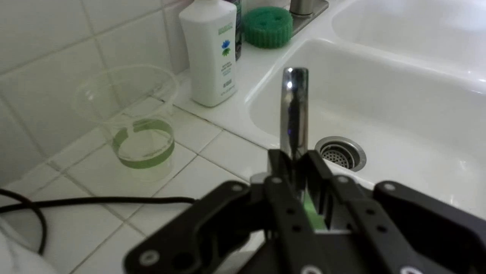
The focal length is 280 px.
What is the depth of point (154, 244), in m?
0.088
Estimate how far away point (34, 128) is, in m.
0.313
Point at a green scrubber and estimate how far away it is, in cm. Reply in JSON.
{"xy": [267, 21], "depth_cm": 54.9}
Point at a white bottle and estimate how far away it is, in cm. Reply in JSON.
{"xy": [208, 17], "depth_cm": 33.2}
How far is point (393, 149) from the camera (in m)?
0.636
